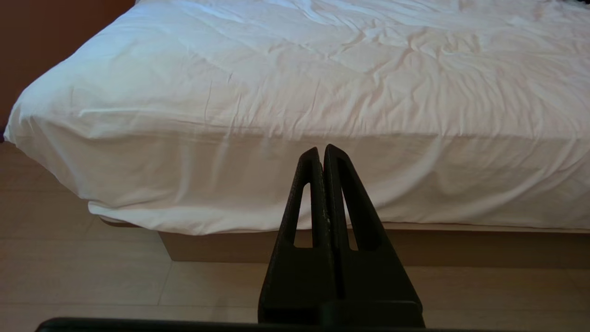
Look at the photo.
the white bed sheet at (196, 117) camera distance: 52.2 cm.
